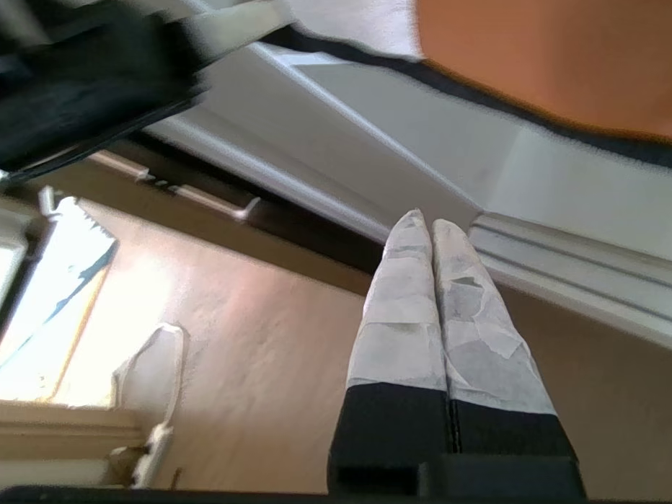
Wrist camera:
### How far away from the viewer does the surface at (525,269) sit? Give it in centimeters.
71.6 cm

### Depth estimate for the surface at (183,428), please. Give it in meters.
1.746 m

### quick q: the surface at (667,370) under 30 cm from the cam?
No

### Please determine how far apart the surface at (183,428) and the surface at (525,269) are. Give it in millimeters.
1474 mm

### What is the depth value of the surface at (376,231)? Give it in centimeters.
71.4 cm

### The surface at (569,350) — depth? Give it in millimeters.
693 mm

